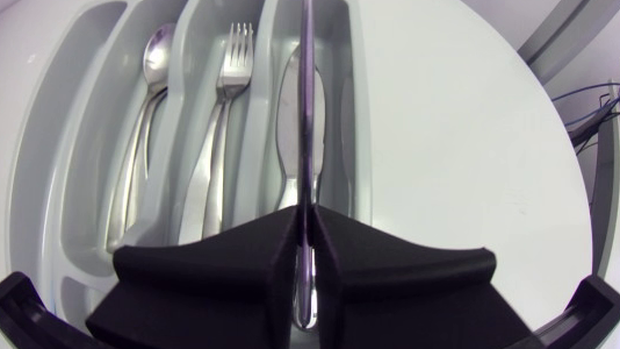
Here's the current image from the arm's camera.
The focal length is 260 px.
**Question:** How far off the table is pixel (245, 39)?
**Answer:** around 20 mm

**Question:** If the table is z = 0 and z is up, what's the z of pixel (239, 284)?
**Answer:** around 140 mm

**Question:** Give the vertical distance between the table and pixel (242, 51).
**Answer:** around 17 mm

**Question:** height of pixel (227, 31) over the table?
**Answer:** around 19 mm

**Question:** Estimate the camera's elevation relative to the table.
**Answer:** around 183 mm

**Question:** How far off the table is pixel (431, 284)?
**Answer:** around 141 mm

